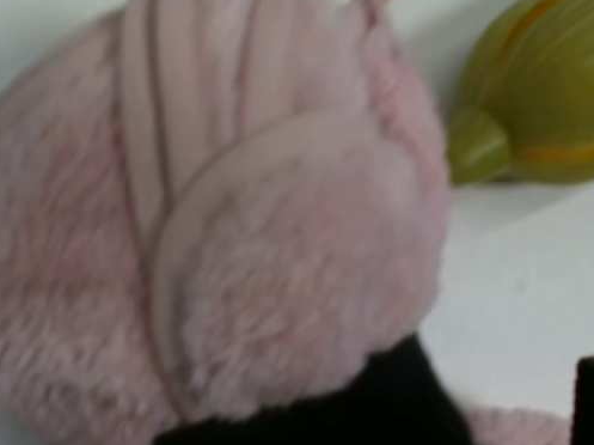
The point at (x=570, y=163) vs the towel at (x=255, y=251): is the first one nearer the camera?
No
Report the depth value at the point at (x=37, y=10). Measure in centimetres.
Roughly 17 centimetres from the viewpoint.
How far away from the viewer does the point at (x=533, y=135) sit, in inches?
Maybe 6 inches.
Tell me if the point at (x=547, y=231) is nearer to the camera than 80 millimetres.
No
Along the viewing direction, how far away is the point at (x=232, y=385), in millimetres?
The point at (x=232, y=385) sits about 106 millimetres away.
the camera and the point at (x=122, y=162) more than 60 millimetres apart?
Yes
